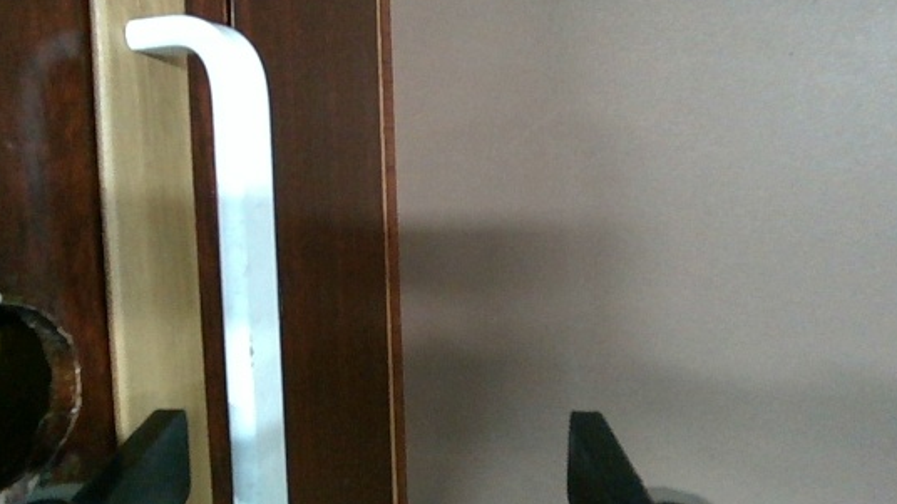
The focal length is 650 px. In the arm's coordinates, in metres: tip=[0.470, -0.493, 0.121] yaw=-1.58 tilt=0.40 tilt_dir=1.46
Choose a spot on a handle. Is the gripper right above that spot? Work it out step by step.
Handle: pixel (248, 295)
Going straight down, the gripper lands at: (513, 325)
Offset right in the picture ≈ -0.021 m
Offset up in the picture ≈ 0.042 m
Picture right, in the arm's axes = (cos(yaw), sin(yaw)) = (cos(-1.58), sin(-1.58)) = (-0.009, -1.000)
Picture up, in the arm's axes = (-sin(yaw), cos(yaw)) = (1.000, -0.009)
Move = offset right × picture right + offset up × picture up = -0.021 × (-0.009, -1.000) + 0.042 × (1.000, -0.009) = (0.042, 0.021) m
New position = tip + move = (0.470, -0.493) + (0.042, 0.021) = (0.512, -0.472) m
Length of the move = √(0.042² + 0.021²) = 0.047 m
Lined up (within 0.02 m)? 0.047 ≥ 0.02, so no
